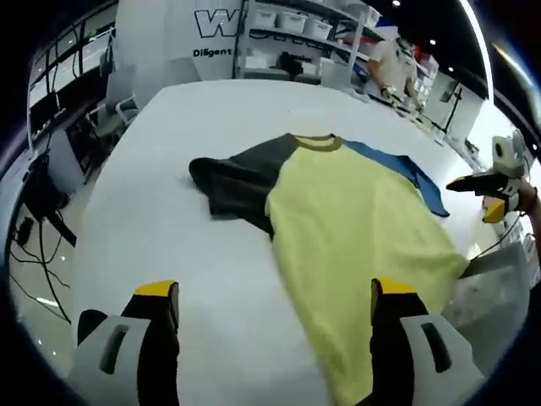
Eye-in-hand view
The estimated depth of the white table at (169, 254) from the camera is 0.170m.
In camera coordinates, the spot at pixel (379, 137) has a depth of 0.505m.
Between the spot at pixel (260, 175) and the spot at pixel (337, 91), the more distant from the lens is the spot at pixel (337, 91).
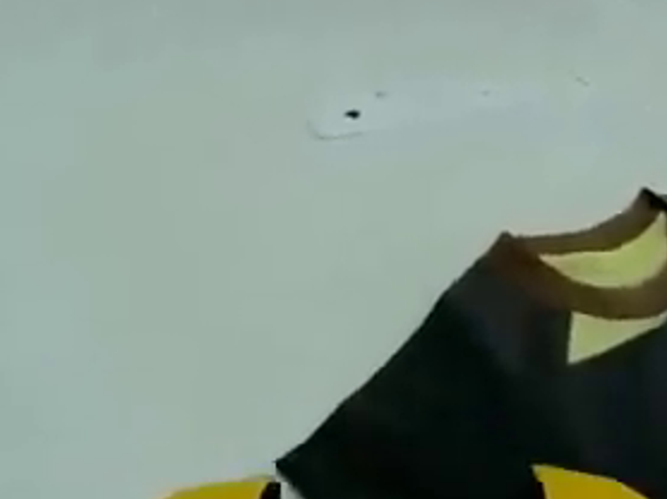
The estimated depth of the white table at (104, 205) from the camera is 0.247m.
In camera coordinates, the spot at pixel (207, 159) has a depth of 0.278m.
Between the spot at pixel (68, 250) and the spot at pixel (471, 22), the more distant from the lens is the spot at pixel (471, 22).
